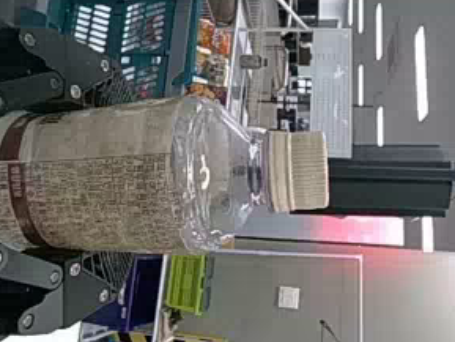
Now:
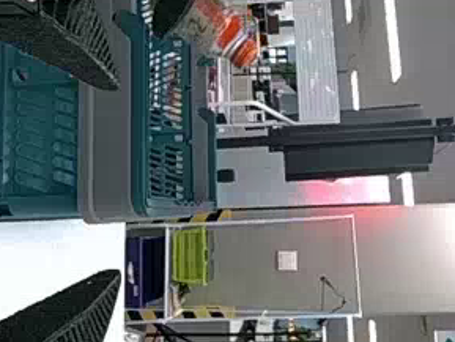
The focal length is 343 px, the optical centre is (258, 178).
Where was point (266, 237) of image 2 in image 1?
[269, 270]
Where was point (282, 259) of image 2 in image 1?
[283, 295]
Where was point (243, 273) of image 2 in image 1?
[240, 305]
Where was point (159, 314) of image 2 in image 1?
[148, 339]
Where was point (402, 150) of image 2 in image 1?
[416, 192]
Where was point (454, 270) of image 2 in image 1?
out of view
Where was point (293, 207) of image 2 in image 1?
[301, 241]
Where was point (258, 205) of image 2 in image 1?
[264, 235]
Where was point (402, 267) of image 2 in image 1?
[412, 318]
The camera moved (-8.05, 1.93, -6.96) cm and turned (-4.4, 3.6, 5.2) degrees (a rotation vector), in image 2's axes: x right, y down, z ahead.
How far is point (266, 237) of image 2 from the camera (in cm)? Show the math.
Same point in image 1: (269, 270)
Lens distortion: small
Without the rotation = (269, 270) rotated by (4.4, -3.6, -5.2) degrees = (254, 242)
Disparity in x = 254 - 266 = -12 px
Pixels from centre = 254 - 258 = -4 px
Depth = (focal length * move right - pixels from centre * move ahead) / disparity = (343 * (-8.05) - (-4) * (-6.96)) / (-12) = (-2761.15 - 27.84) / (-12) = -2788.99 / (-12) = 232.4 cm
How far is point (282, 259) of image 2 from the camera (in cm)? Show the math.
Same point in image 1: (283, 295)
Lens distortion: small
Without the rotation = (283, 295) rotated by (4.4, -3.6, -5.2) degrees = (270, 264)
Disparity in x = 270 - 282 = -12 px
Pixels from centre = 270 - 258 = 12 px
Depth = (focal length * move right - pixels from centre * move ahead) / disparity = (343 * (-8.05) - 12 * (-6.96)) / (-12) = (-2761.15 - (-83.52)) / (-12) = -2677.63 / (-12) = 223.1 cm
